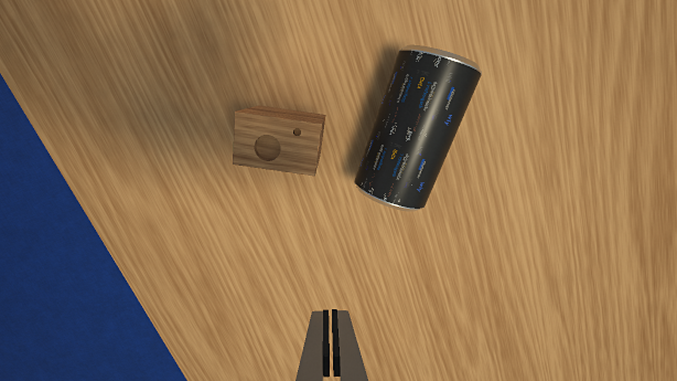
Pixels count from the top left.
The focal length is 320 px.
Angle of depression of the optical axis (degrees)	72
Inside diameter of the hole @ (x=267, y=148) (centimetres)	2.0
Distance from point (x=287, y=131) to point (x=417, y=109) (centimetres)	9.7
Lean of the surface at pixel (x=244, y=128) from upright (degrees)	90
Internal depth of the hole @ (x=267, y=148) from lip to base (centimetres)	0.6
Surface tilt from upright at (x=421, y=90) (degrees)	67
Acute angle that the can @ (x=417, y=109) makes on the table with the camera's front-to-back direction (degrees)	18
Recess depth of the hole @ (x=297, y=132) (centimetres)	0.4
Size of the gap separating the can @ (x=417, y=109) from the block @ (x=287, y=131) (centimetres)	3.6
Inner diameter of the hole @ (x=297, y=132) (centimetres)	0.6
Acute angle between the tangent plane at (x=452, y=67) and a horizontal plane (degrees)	3
